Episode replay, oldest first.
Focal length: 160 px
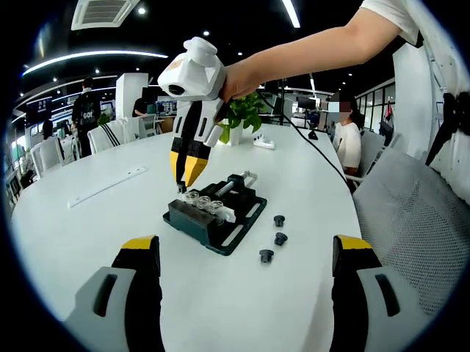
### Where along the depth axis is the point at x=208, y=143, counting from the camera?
20.2 cm

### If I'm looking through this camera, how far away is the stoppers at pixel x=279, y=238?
20.3 cm

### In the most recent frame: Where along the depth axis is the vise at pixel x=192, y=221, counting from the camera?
19.0 cm

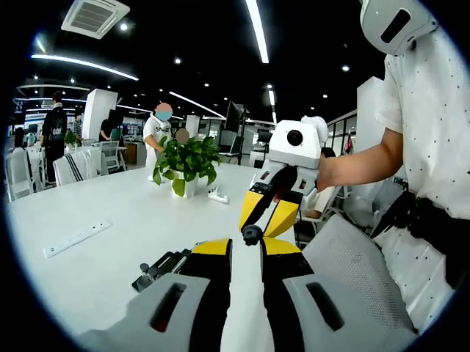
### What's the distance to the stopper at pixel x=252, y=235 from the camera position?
12.8 cm

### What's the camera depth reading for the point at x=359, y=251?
21.6 cm

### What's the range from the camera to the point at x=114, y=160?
224.5 cm

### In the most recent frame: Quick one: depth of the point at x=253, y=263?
35.5 cm

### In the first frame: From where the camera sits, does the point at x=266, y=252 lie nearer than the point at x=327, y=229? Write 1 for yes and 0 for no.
1

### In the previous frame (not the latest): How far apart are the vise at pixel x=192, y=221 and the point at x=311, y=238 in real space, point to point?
18.0 cm

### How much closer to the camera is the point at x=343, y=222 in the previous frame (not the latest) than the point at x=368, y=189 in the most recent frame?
148.8 cm

